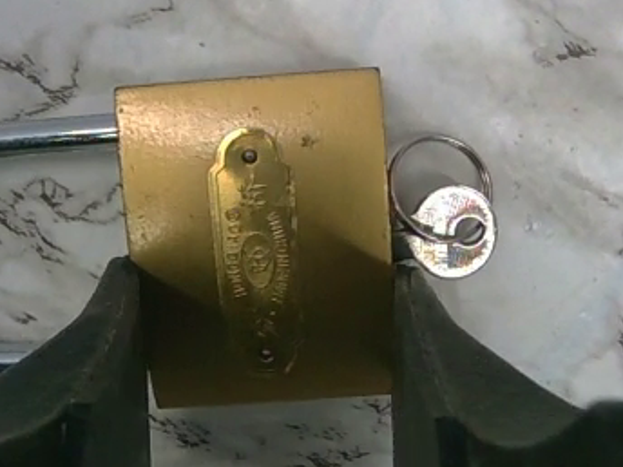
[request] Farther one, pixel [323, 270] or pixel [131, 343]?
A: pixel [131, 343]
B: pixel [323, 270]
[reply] B: pixel [323, 270]
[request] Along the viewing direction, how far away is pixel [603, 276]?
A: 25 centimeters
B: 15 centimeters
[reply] B: 15 centimeters
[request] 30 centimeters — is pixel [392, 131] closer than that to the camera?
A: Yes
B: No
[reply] A: Yes
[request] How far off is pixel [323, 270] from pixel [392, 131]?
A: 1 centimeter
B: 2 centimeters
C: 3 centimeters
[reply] C: 3 centimeters
